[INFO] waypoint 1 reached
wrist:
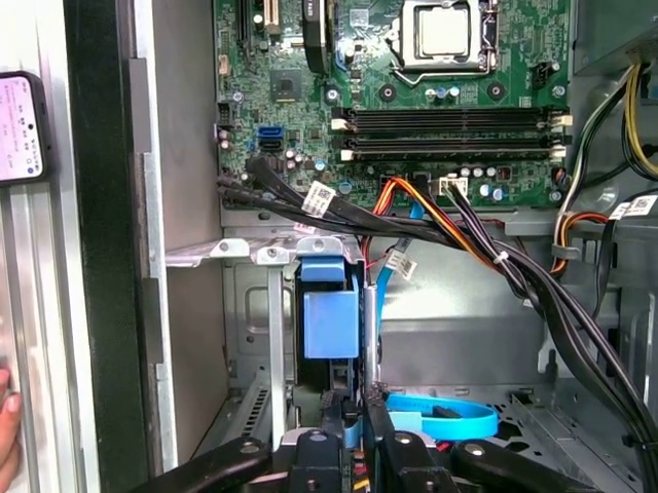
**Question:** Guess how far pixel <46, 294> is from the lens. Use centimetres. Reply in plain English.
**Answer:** 32.3 cm.

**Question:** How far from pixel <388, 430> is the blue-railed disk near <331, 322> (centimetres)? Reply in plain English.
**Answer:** Roughly 5.0 cm.

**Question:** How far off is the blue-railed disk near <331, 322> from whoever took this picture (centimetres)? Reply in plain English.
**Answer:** Estimated at 15.8 cm.

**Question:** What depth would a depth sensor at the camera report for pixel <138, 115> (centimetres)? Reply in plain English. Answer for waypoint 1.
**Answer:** Maybe 13.8 cm.

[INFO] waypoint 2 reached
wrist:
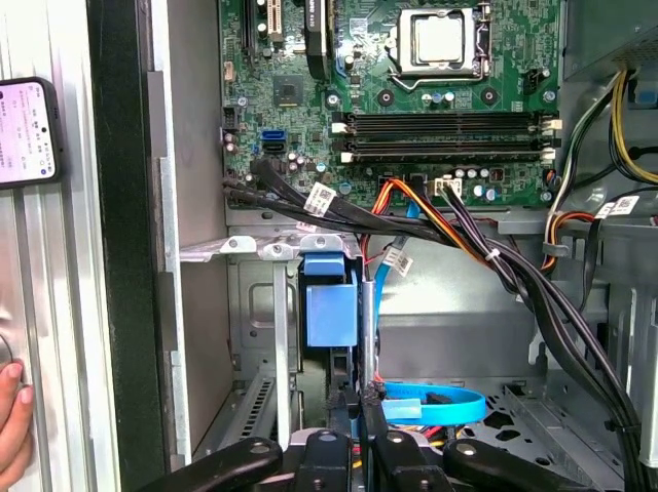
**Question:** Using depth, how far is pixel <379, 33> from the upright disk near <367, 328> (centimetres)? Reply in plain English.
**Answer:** Estimated: 22.3 cm.

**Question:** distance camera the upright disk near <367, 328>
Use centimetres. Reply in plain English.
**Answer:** Its depth is about 18.1 cm.

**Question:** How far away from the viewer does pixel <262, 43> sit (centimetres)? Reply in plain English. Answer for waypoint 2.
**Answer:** It's about 29.4 cm away.

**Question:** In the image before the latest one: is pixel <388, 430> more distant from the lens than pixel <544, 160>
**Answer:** no

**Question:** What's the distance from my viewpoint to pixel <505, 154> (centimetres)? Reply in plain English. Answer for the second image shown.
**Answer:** Pixel <505, 154> sits about 28.5 cm away.

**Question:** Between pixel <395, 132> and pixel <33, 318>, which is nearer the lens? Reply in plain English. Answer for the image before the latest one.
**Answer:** Pixel <395, 132>, by the look of it.

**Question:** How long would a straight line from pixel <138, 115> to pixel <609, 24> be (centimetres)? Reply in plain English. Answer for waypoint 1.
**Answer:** About 28.3 cm, straight-line.

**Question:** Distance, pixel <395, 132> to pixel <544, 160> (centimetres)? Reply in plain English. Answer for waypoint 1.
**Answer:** 10.9 cm

